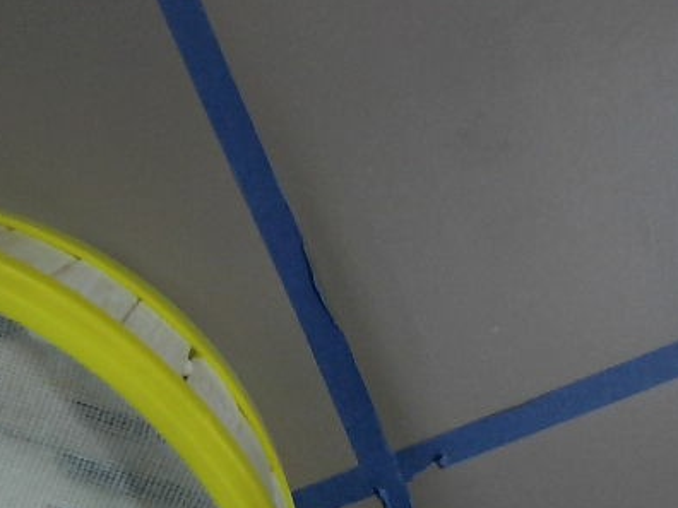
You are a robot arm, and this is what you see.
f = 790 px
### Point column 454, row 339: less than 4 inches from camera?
Nope.

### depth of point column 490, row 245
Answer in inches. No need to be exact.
8

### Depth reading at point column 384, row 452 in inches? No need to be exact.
9

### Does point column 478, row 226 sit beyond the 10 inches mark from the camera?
Nope.

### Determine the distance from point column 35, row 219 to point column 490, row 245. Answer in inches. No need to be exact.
5

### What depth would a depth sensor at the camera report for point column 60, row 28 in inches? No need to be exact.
8

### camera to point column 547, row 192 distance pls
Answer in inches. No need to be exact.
8

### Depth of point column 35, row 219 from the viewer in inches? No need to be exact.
8

